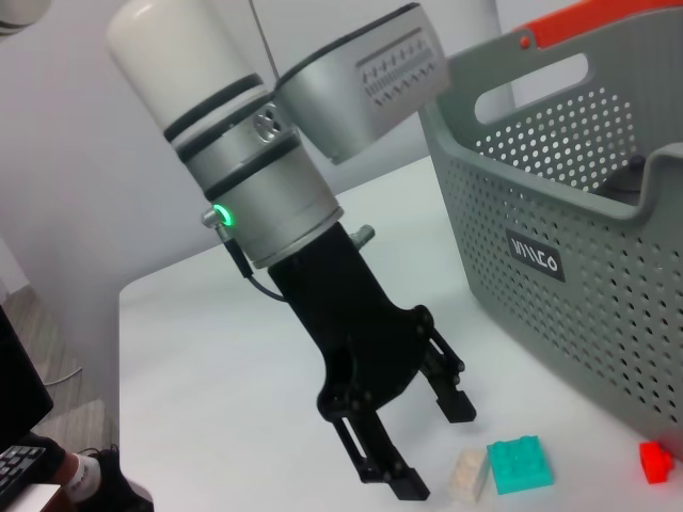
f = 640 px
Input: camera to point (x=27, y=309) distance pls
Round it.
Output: 284 centimeters
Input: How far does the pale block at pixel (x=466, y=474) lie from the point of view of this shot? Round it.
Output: 39 centimeters
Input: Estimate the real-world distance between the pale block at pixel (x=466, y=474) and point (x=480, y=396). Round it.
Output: 8 centimeters
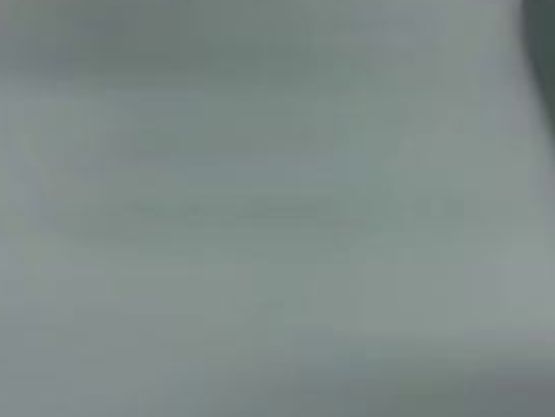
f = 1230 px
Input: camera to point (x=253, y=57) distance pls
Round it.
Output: 32 centimeters
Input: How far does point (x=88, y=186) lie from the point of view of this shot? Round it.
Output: 29 centimeters
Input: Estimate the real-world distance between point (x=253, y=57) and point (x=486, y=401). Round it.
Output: 11 centimeters
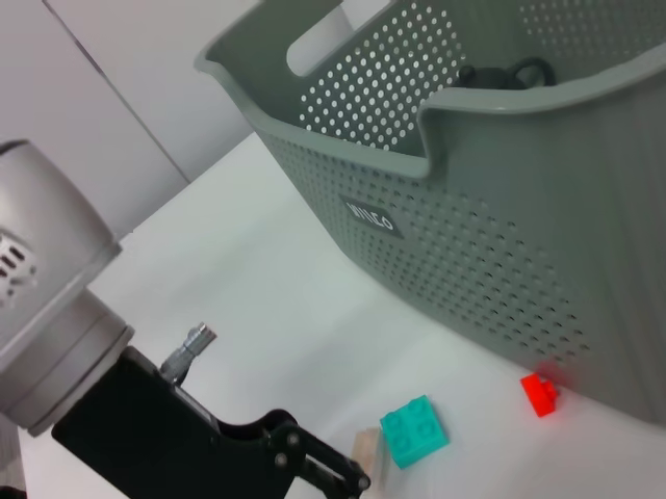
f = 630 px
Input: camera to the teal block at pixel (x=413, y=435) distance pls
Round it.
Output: 35 centimeters
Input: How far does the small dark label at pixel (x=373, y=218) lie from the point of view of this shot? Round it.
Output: 35 centimeters
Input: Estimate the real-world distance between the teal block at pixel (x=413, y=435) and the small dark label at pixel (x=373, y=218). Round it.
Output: 12 centimeters
